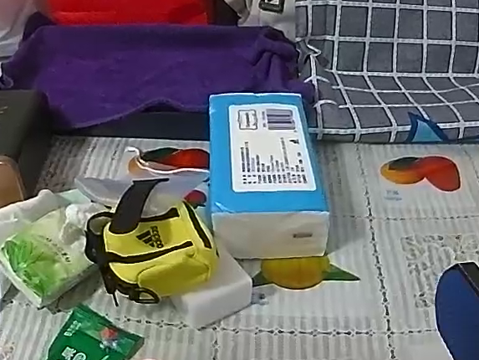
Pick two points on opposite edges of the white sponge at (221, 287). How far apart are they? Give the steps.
True size ~ 5.4 cm
Edges: (189, 324), (240, 267)
Size in the image = sqrt((240 - 189)**2 + (324 - 267)**2) = 76 px
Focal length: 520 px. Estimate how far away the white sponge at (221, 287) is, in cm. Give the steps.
Distance = focal length * true size / size in the image = 520 * 5.4 / 76 = 36.9 cm
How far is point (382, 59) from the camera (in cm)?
61.4
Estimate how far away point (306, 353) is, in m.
0.327
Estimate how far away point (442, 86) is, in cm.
59.4
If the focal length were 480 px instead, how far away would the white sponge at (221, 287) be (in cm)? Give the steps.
Distance = focal length * true size / size in the image = 480 * 5.4 / 76 = 34.1 cm
